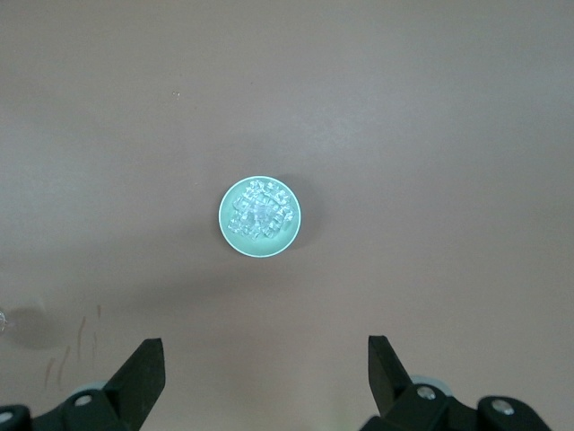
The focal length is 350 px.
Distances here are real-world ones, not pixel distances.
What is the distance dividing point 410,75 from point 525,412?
1.963 feet

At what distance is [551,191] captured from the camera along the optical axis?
0.623 metres

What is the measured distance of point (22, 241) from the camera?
0.624 m

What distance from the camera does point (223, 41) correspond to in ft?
1.909

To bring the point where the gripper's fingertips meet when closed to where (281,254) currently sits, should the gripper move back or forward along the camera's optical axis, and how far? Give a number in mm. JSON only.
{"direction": "forward", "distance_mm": 469}

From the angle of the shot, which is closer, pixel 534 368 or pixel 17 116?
pixel 17 116

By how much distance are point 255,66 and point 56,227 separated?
0.455 meters

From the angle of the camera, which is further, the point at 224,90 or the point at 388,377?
the point at 224,90

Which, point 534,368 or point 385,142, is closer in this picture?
point 385,142

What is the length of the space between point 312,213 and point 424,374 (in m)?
0.387

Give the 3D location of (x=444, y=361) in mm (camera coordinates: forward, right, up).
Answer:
(667, 301, -279)

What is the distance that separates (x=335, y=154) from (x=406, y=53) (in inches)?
8.21

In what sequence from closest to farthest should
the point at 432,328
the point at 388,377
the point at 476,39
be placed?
the point at 388,377, the point at 476,39, the point at 432,328

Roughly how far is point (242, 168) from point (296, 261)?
0.194 metres

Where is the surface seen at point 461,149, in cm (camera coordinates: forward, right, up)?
(61.1, 30.5, 11.9)

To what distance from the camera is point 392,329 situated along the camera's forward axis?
0.656 metres

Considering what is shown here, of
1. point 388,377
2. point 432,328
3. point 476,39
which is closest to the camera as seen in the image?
point 388,377

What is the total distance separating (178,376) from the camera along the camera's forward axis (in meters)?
0.663

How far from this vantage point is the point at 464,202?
0.624 m

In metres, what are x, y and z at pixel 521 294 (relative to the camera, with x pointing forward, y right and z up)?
(0.650, 0.439, -0.147)

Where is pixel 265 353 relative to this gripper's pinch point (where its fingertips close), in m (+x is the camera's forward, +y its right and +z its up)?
(0.495, -0.035, -0.200)

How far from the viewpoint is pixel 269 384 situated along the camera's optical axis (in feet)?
2.193

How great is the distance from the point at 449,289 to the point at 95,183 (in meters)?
0.674

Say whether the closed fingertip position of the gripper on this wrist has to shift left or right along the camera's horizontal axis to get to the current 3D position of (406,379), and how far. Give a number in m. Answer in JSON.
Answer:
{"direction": "right", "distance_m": 0.050}

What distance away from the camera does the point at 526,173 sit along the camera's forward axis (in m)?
0.618

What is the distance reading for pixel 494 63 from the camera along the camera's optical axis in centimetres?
59.2

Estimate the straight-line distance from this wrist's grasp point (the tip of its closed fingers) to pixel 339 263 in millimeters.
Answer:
485
